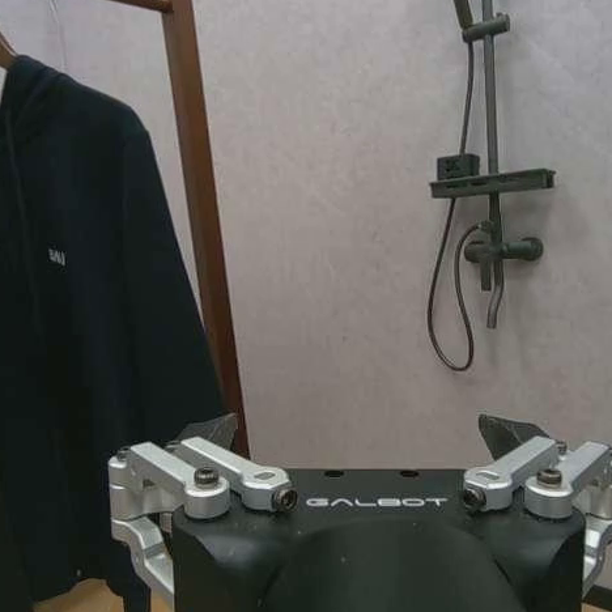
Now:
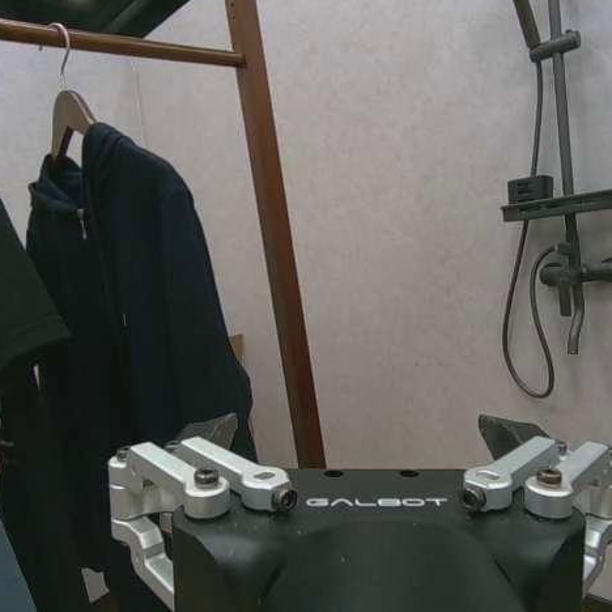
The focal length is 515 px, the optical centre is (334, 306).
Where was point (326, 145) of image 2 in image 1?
[261, 114]
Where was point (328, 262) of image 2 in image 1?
[260, 234]
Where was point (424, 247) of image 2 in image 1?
[355, 222]
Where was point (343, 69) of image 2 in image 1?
[280, 37]
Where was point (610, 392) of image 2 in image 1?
[523, 366]
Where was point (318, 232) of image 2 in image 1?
[250, 203]
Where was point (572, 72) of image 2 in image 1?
[500, 56]
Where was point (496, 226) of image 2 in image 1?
[425, 202]
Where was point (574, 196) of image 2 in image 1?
[499, 175]
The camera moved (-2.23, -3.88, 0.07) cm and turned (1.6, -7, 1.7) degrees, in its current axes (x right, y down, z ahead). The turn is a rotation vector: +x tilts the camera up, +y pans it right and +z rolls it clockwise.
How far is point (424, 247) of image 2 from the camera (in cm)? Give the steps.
In image 1: (355, 222)
Lens distortion: small
Without the rotation = (355, 222) rotated by (-1.6, 7, -1.7) degrees = (416, 234)
Disparity in y = 234 − 247 = -13 px
Pixels from centre = 234 − 306 = -72 px
Depth = (focal length × move down − pixels from centre × move ahead) ÷ disparity = (515 × (-3.88) − (-72) × 0.07) ÷ (-13) = (-1998.2 − (-5.04)) ÷ (-13) = -1993.16 ÷ (-13) = 153.3 cm
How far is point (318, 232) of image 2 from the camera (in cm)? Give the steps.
In image 1: (250, 203)
Lens distortion: small
Without the rotation = (250, 203) rotated by (-1.6, 7, -1.7) degrees = (311, 221)
Disparity in y = 221 − 232 = -11 px
Pixels from centre = 221 − 306 = -85 px
Depth = (focal length × move down − pixels from centre × move ahead) ÷ disparity = (515 × (-3.88) − (-85) × 0.07) ÷ (-11) = (-1998.2 − (-5.95)) ÷ (-11) = -1992.25 ÷ (-11) = 181.1 cm
